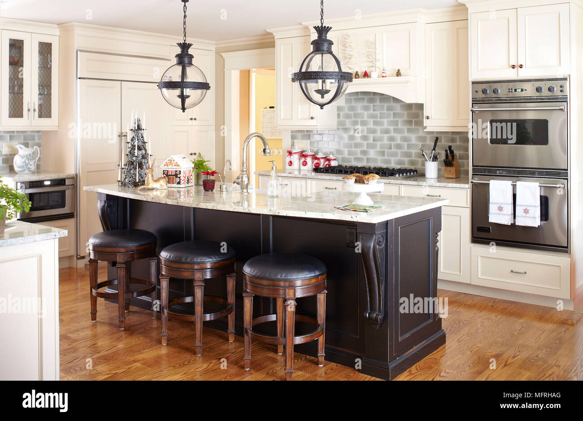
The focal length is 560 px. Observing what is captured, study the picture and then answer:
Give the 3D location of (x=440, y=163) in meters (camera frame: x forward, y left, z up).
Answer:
(5.49, -1.46, 0.46)

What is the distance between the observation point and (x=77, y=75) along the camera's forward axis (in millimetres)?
5656

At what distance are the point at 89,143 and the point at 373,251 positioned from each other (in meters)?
3.90

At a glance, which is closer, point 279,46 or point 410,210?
point 410,210

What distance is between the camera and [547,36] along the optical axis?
431 cm

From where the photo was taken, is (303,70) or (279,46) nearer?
(303,70)

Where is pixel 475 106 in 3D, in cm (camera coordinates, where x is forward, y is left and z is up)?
(466, -154, 87)

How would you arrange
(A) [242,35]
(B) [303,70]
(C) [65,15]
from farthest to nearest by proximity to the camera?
(A) [242,35] → (C) [65,15] → (B) [303,70]

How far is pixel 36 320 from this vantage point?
8.57 ft

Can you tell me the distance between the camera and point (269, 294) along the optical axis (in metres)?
3.02

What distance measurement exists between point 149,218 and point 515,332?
111 inches

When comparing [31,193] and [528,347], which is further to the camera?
[31,193]

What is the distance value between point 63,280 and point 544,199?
430cm

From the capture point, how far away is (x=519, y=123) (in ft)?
14.6

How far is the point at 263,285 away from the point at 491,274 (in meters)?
2.48

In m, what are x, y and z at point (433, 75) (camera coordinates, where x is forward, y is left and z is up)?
(5.11, -1.30, 1.23)

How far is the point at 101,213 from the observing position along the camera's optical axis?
4449mm

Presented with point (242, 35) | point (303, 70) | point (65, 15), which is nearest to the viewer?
point (303, 70)

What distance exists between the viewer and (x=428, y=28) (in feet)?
16.7

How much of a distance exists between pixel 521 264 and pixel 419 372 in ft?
5.91

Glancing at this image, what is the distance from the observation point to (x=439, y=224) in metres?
3.64

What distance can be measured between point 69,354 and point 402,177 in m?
3.20

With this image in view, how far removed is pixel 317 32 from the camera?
3119mm
